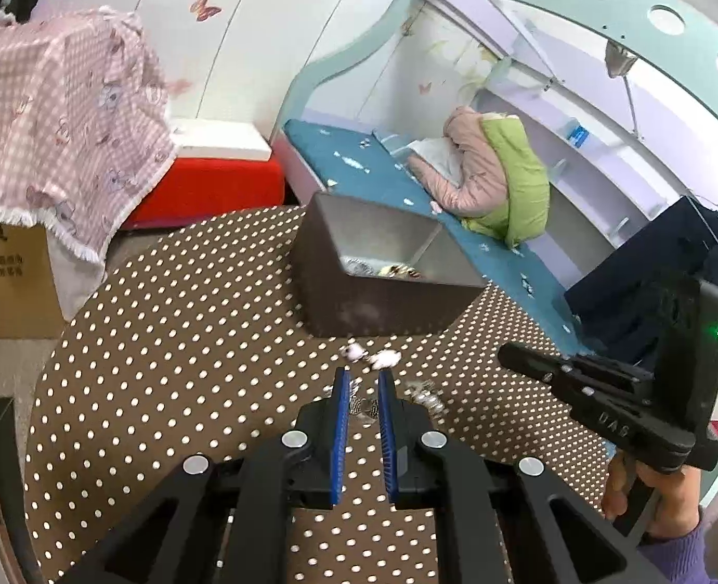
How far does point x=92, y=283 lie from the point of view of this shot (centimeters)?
Roughly 59.1 centimeters.
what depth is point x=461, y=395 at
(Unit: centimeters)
Roughly 25.7 centimeters.
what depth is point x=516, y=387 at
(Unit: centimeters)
Roughly 29.8 centimeters.
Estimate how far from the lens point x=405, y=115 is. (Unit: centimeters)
Roughly 161.0 centimeters.
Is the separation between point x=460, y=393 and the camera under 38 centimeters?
Yes.
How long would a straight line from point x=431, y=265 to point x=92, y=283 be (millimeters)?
Roughly 785 millimeters.
